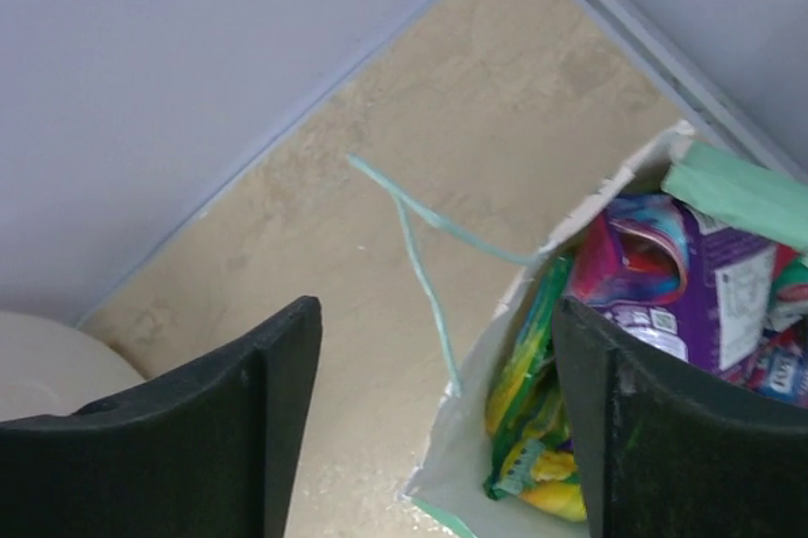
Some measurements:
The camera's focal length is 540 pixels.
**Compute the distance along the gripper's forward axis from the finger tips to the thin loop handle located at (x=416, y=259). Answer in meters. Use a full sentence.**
The approach depth from the fingertips to the thin loop handle located at (x=416, y=259) is about 0.212 meters.

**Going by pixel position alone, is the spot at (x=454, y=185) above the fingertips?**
Yes.

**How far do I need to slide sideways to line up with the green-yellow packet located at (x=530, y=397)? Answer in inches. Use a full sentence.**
The arm's lateral step to align the jaws with the green-yellow packet located at (x=530, y=397) is 2.0 inches right.

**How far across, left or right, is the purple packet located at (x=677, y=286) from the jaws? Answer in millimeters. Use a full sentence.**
To line the gripper up with the purple packet located at (x=677, y=286), it needs to move 111 millimeters right.

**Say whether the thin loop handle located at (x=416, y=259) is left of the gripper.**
yes

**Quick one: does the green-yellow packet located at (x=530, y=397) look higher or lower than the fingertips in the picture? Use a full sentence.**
In the picture, the green-yellow packet located at (x=530, y=397) appears lower than the fingertips.

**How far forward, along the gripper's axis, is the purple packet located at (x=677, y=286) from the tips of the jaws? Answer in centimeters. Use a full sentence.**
In the gripper's forward direction, the gap from the tips to the purple packet located at (x=677, y=286) measures 6.0 centimeters.

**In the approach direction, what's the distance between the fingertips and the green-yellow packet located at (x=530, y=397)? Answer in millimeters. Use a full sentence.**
The green-yellow packet located at (x=530, y=397) lies ahead of the gripper tips, along the gripper axis, by 41 millimeters.

